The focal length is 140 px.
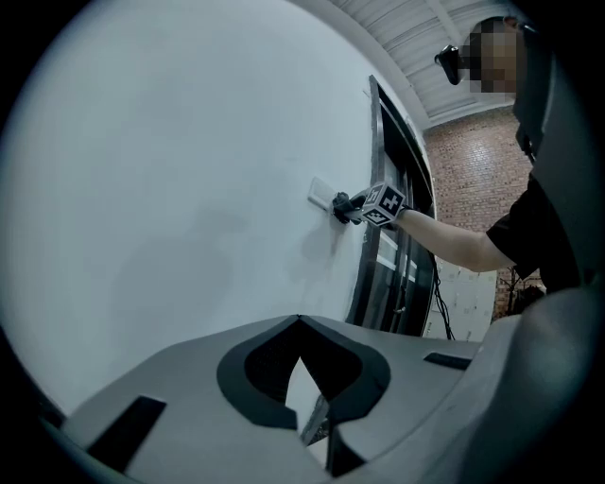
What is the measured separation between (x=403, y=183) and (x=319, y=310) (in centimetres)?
158.8

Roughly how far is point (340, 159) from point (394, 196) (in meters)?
0.331

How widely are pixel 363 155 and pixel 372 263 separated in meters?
0.508

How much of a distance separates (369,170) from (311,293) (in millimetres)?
615

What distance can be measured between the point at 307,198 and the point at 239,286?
299 mm

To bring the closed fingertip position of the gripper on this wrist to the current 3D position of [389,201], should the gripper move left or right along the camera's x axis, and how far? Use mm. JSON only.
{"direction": "right", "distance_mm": 175}

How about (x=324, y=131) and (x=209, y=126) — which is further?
(x=324, y=131)

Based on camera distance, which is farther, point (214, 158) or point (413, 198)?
point (413, 198)

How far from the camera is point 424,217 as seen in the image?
27.8cm

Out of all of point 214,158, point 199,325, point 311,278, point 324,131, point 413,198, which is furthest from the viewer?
point 413,198

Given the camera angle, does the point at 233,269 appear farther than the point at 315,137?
No

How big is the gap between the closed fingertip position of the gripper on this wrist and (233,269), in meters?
0.242

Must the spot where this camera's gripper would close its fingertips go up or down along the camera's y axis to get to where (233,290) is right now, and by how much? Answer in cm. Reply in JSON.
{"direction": "down", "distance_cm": 6.3}

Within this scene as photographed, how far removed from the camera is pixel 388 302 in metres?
1.074

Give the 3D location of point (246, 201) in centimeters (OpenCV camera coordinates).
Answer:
(-13.0, -8.5, 31.5)

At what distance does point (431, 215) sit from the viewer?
5.729 ft

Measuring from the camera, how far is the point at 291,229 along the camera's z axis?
0.380m

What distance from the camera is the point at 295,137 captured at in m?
0.396

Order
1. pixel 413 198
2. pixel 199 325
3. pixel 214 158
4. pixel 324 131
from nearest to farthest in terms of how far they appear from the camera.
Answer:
pixel 199 325, pixel 214 158, pixel 324 131, pixel 413 198

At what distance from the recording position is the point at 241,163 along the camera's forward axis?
0.308m

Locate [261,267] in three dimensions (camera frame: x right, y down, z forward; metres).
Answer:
(-0.097, 0.071, 0.328)

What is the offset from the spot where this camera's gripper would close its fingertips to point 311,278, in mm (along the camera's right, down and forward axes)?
(19, 64, 297)

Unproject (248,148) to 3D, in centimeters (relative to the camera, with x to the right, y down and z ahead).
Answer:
(-13.7, -22.7, 31.6)

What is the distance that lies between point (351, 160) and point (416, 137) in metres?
2.014

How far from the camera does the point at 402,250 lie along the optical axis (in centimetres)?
114.5

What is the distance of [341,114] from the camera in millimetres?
542

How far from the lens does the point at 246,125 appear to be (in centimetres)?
31.0
